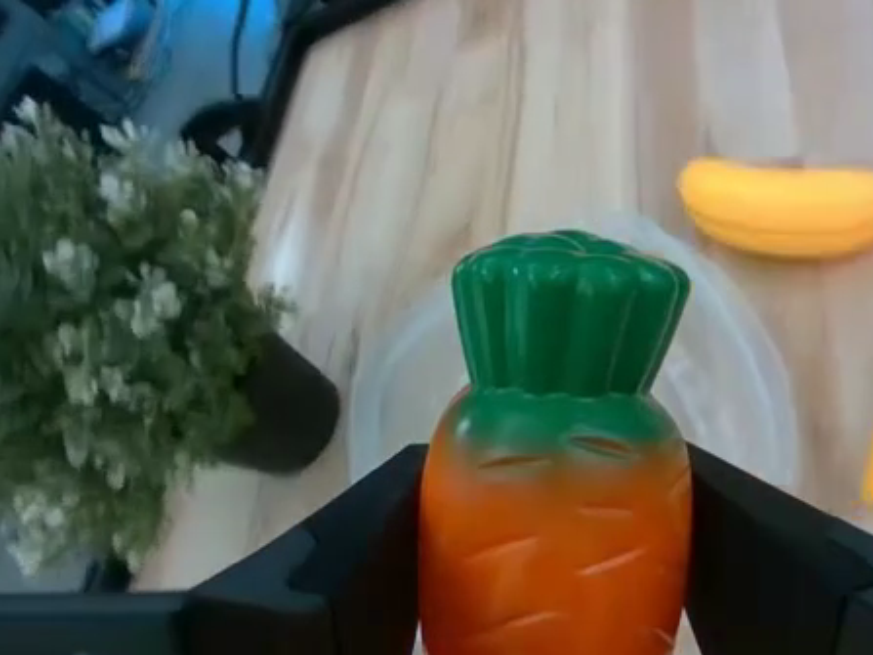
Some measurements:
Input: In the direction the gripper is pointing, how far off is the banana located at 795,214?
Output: Something like 16.8 cm.
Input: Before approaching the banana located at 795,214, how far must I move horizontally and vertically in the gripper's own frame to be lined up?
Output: The gripper should go 11.8 cm right and 2.3 cm up.
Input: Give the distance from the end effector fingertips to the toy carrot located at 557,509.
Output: I'd put it at 3.2 cm.
